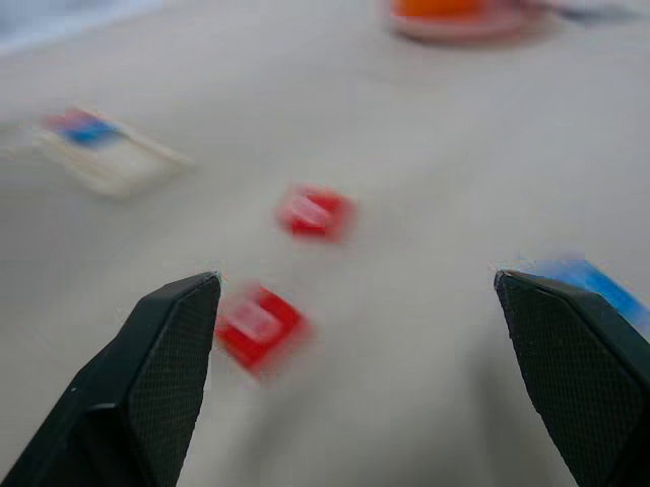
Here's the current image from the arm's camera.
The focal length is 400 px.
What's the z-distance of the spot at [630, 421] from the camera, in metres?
0.059 m or so.
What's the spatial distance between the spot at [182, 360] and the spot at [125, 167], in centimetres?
I get 24.0 cm.
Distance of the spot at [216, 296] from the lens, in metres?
The spot at [216, 296] sits about 0.100 m away.
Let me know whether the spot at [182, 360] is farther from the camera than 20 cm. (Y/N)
N
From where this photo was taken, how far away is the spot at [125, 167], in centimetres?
Looks like 27.6 cm.
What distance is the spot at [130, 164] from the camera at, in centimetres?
Approximately 27.8 cm.
